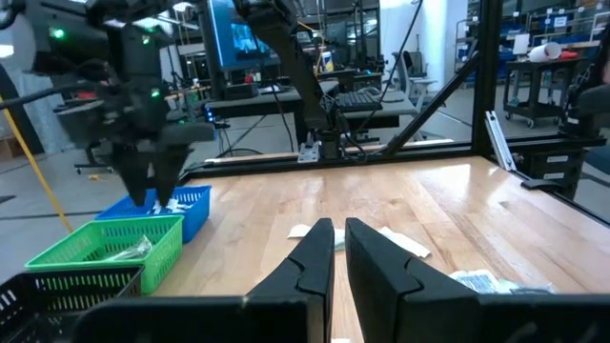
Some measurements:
The blue bin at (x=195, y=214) lies to the gripper's left.
Along the camera's viewing axis, the blue bin is 49.5 cm out.
